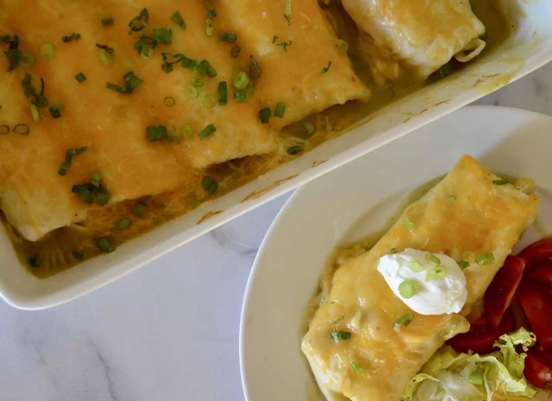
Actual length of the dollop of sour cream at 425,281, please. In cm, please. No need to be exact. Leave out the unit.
5
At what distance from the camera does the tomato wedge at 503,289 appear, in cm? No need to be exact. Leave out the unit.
42
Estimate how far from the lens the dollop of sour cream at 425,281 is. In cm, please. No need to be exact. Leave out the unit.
39
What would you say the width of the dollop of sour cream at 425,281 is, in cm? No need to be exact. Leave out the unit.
3
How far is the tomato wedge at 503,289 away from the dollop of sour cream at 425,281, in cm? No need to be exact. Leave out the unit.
7
